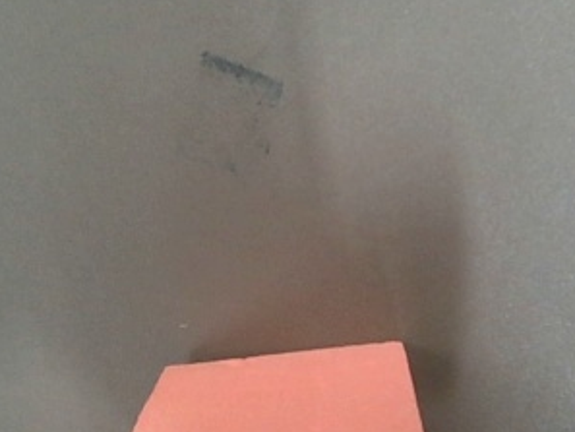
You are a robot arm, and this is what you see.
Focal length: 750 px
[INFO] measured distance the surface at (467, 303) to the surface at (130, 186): 85 millimeters.
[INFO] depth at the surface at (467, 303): 176 millimeters.
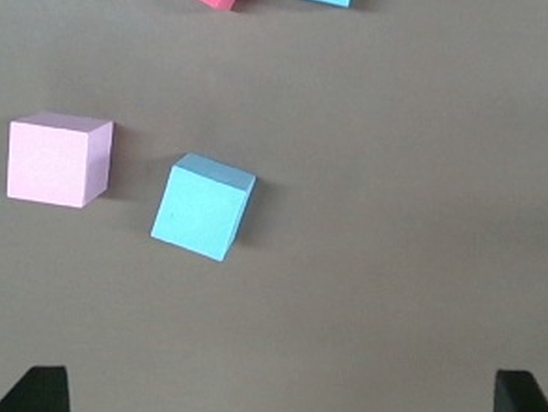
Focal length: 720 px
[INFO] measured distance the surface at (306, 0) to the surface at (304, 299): 253 millimeters.
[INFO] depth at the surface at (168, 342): 658 millimeters.
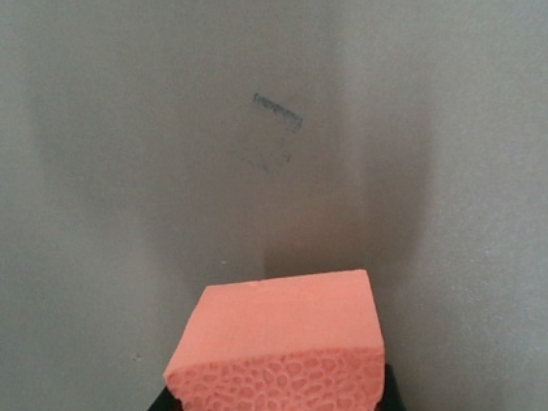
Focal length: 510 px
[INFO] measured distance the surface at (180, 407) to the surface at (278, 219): 77 millimeters.
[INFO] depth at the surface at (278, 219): 193 millimeters.
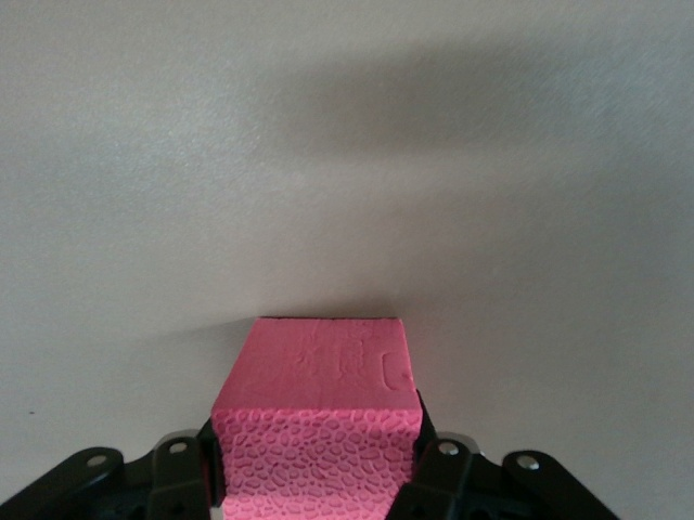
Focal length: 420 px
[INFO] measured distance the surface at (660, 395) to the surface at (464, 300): 99 millimeters.
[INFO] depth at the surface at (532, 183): 155 millimeters.
